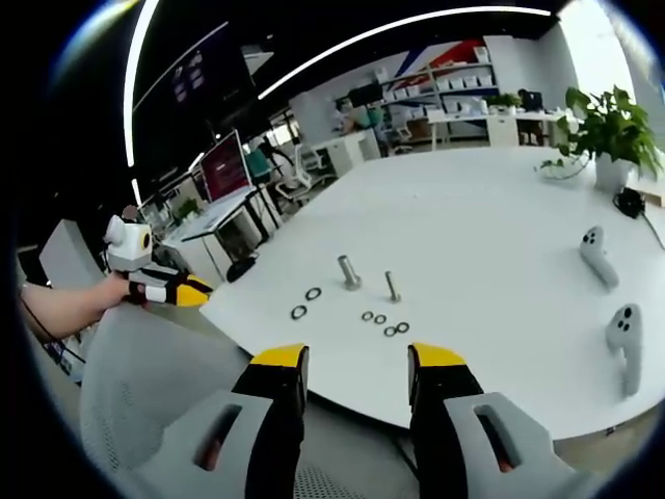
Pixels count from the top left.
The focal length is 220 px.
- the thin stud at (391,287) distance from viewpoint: 34 centimetres
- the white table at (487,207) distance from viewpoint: 47 centimetres
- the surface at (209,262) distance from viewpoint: 191 centimetres
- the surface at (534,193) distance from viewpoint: 44 centimetres
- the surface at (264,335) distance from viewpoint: 38 centimetres
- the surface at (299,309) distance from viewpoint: 41 centimetres
